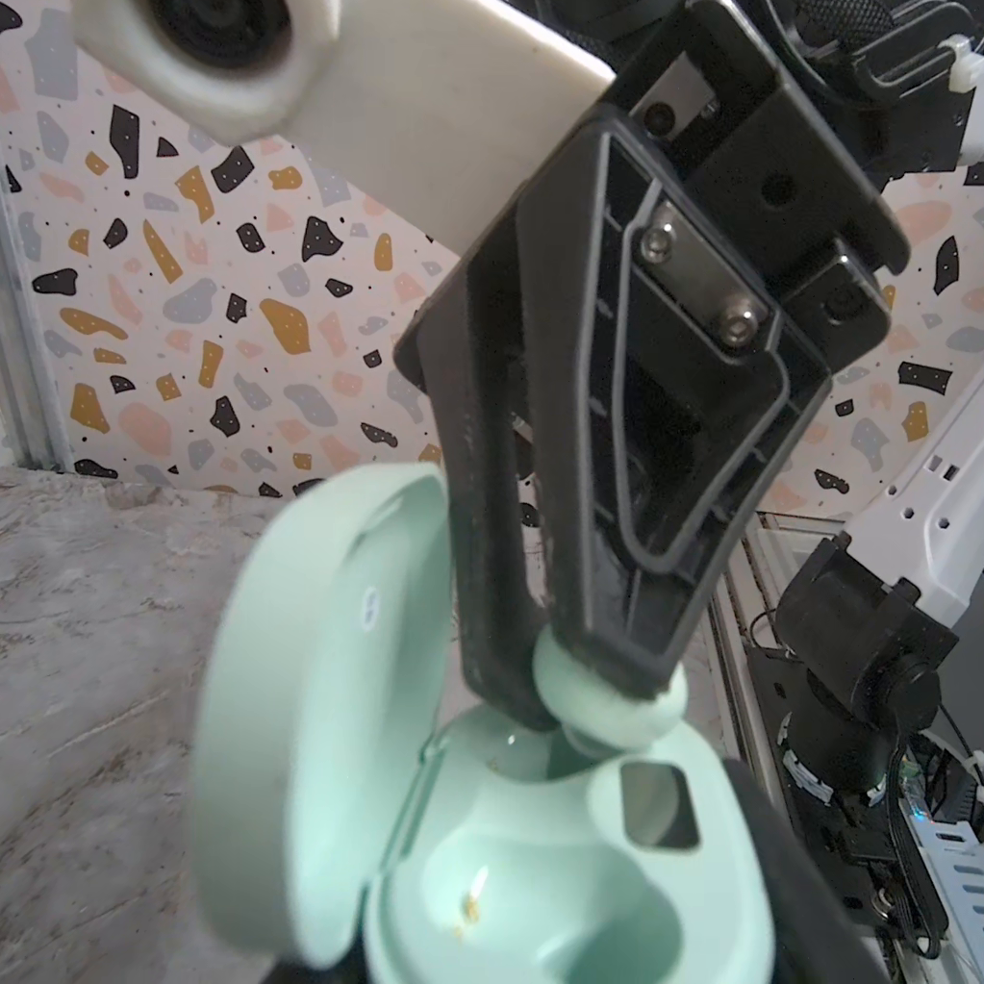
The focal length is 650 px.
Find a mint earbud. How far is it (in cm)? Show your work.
Pixel: (632, 720)
Opposite edges: (534, 679), (680, 721)
Span in the image = sqrt((680 - 534)^2 + (721 - 679)^2) = 152 px
Actual span: about 1.9 cm
Depth = focal length * actual span / span in the image = 650 * 1.9 / 152 = 8.1 cm
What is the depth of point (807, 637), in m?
0.384
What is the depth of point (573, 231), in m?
0.099
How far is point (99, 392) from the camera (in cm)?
69.3
